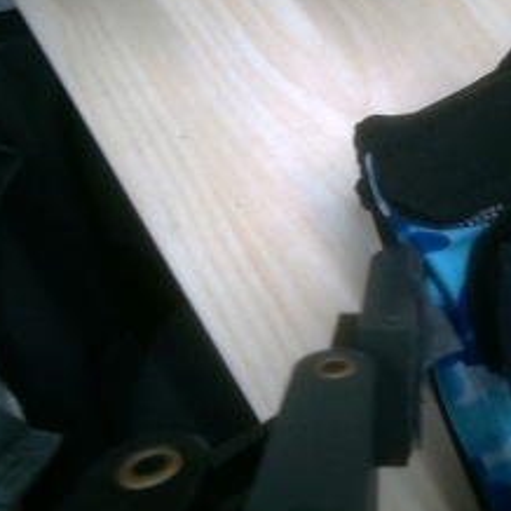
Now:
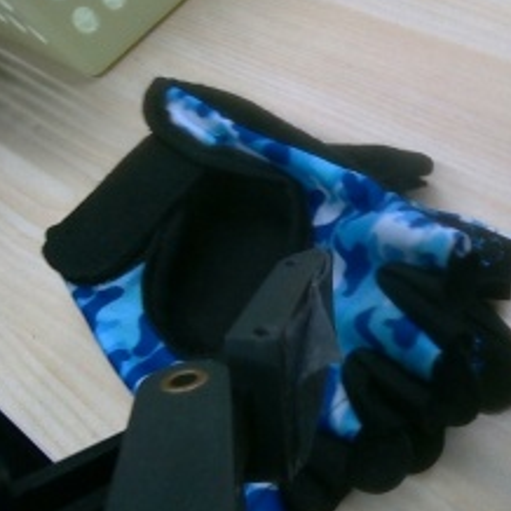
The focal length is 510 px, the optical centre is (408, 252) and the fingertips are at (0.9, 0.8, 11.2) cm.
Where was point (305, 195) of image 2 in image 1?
out of view
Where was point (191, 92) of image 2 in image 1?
out of view
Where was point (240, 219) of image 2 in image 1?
out of view
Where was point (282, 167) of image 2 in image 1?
out of view
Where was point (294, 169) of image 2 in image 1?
out of view
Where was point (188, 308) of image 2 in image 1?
[501, 298]
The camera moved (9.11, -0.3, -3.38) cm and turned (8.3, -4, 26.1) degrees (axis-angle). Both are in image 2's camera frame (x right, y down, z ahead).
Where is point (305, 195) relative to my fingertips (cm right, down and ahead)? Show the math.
Same point in image 1: out of view, so can't triangulate
Depth by eye ~ 13.9 cm
Right of the camera = (x - centre x) * depth / focal length = (305 - 408) * 13.9 / 510 = -2.8 cm
Down from the camera = (y - centre y) * depth / focal length = (195 - 252) * 13.9 / 510 = -1.6 cm
From the fingertips = (right, down, depth) - fingertips = (-2.8, -1.6, 13.9) - (0.9, 0.8, 11.2) = (-3.7, -2.4, 2.7) cm
Would the fingertips close on that exact spot? no
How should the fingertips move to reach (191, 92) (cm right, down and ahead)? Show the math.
Same point in image 1: out of view, so can't triangulate
Depth by eye ~ 14.4 cm
Right of the camera = (x - centre x) * depth / focal length = (191 - 408) * 14.4 / 510 = -6.1 cm
Down from the camera = (y - centre y) * depth / focal length = (92 - 252) * 14.4 / 510 = -4.5 cm
From the fingertips = (right, down, depth) - fingertips = (-6.1, -4.5, 14.4) - (0.9, 0.8, 11.2) = (-7.0, -5.3, 3.2) cm
Would the fingertips close on that exact spot? no
